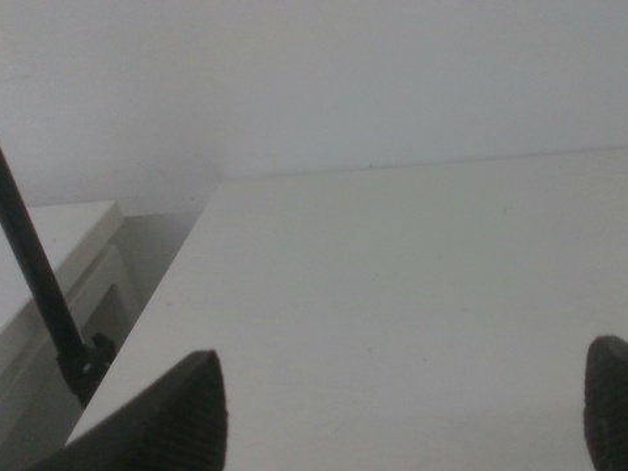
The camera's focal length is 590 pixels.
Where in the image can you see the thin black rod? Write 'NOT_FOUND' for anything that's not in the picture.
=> [26, 249]
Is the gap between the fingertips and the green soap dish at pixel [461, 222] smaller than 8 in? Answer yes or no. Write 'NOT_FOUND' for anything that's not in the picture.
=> NOT_FOUND
